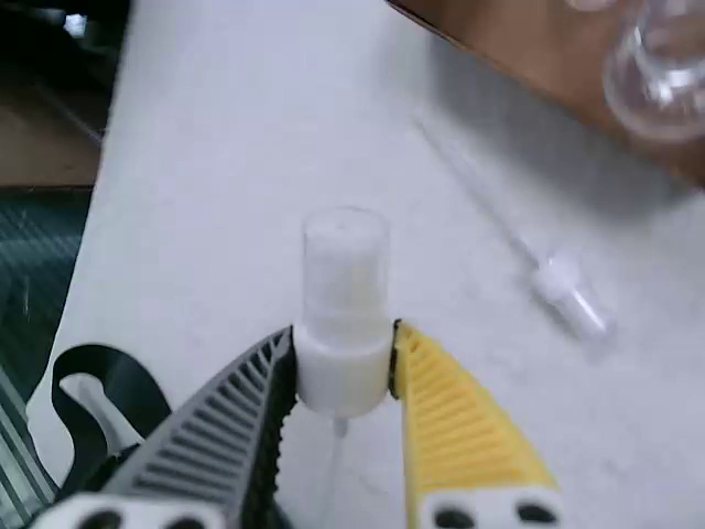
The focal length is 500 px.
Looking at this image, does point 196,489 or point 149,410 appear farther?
point 149,410

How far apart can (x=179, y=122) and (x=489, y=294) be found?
234mm

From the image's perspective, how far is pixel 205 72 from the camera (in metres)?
0.317

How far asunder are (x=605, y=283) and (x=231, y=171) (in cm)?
23.0

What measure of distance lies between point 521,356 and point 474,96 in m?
0.134

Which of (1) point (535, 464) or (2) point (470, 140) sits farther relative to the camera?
(2) point (470, 140)

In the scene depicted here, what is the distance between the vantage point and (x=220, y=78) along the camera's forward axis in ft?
1.024

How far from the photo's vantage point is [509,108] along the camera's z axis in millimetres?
234

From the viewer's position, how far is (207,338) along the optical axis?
1.231ft

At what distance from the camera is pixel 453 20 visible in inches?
7.57

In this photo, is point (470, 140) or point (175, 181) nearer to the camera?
point (470, 140)

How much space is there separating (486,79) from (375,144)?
0.067 m

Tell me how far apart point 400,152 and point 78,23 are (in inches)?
10.80

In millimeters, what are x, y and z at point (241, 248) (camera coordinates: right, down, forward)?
(-77, -12, 339)

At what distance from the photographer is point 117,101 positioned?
36.4 cm

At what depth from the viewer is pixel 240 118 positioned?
1.026ft

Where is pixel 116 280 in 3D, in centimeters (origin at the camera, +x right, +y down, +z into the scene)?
(-19.8, 1.2, 41.4)

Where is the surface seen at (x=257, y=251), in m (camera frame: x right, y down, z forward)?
(-0.065, -0.009, 0.332)

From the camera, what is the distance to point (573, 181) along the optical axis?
22.9 cm

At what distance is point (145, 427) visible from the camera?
413 mm

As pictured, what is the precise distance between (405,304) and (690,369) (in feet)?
0.454

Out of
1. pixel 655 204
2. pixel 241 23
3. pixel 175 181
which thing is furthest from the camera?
pixel 175 181

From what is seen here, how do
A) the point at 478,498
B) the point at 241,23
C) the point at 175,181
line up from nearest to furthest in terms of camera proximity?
the point at 478,498, the point at 241,23, the point at 175,181
